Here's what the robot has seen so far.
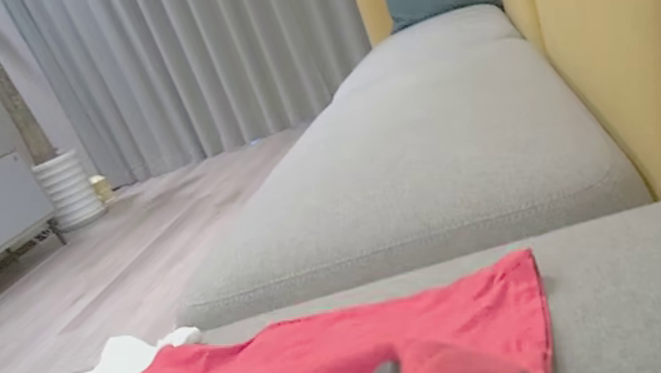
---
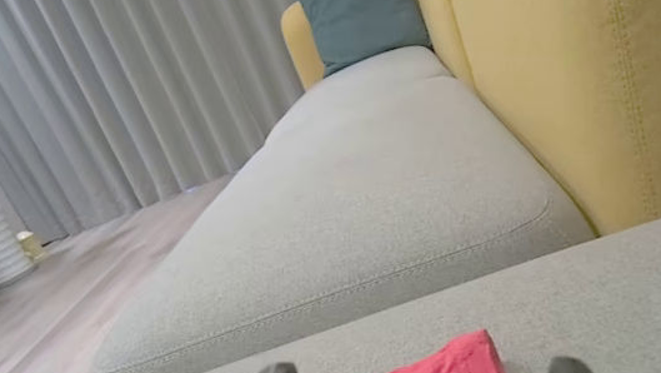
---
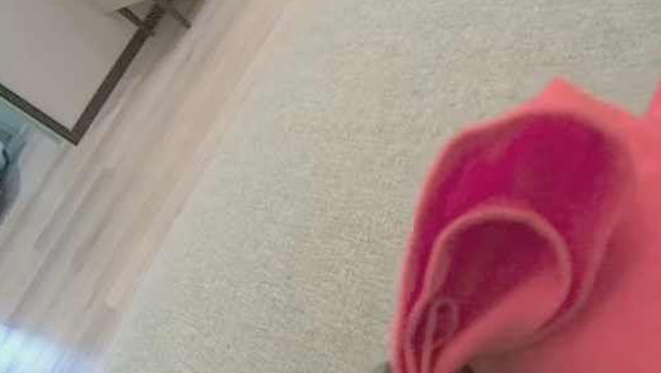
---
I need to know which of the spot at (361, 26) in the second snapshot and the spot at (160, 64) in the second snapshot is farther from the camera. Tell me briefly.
Probably the spot at (160, 64) in the second snapshot.
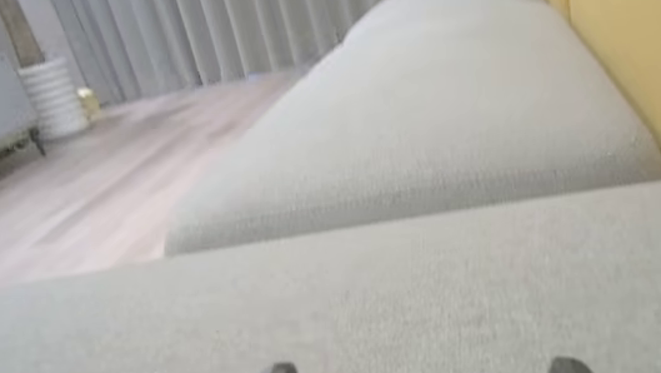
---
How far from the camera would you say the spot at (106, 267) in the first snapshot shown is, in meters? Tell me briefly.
It's about 2.535 m away.
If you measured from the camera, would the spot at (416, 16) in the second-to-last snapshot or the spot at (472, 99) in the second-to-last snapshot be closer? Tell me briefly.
The spot at (472, 99) in the second-to-last snapshot is nearer.
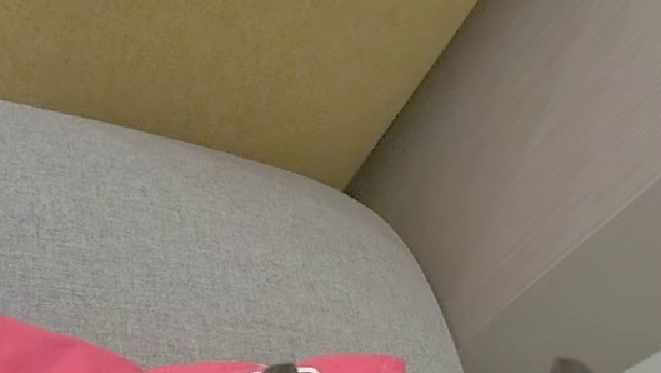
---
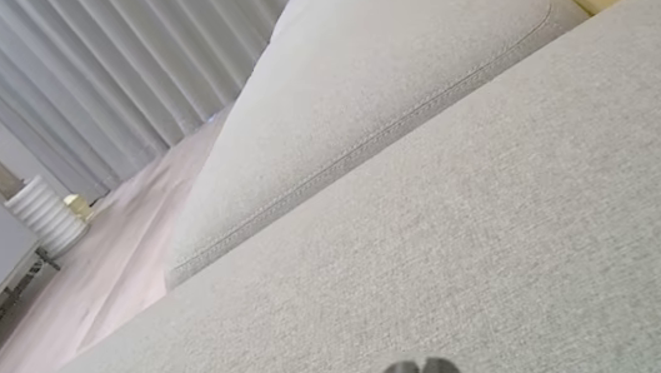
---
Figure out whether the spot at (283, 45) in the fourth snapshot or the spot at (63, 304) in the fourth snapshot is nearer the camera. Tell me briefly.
I'd say the spot at (63, 304) in the fourth snapshot.
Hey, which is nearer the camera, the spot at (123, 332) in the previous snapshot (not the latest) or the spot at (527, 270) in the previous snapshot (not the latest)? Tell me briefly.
It looks like the spot at (123, 332) in the previous snapshot (not the latest) is nearer.
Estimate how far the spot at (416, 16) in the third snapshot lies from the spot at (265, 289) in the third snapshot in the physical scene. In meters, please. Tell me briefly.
It comes to 0.184 m.
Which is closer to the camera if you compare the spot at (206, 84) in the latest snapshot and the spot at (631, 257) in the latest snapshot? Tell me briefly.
The spot at (631, 257) in the latest snapshot is closer to the camera.
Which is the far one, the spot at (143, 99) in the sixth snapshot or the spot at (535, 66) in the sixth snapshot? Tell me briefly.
Farther: the spot at (143, 99) in the sixth snapshot
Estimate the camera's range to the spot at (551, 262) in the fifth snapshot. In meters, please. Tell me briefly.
Roughly 0.357 m.
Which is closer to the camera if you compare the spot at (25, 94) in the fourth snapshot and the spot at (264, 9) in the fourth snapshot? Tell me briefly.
Looks like the spot at (25, 94) in the fourth snapshot.
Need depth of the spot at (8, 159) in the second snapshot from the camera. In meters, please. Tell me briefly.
It's 4.088 m away.
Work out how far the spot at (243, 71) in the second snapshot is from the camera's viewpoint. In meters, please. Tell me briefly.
The camera is 3.813 m from the spot at (243, 71) in the second snapshot.
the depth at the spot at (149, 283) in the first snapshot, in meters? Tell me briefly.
I'd estimate 2.117 m.
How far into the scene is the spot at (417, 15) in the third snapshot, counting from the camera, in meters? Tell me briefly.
0.389 m.
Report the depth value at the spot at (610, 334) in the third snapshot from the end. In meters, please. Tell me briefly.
It's roughly 0.250 m from the lens.
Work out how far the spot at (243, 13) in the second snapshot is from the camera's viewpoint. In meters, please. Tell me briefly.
That's 3.738 m.
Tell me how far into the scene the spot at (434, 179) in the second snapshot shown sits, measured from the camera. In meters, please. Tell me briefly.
I'd estimate 0.695 m.
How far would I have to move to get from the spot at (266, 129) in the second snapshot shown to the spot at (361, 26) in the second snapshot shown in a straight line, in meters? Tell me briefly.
It's about 1.292 m.
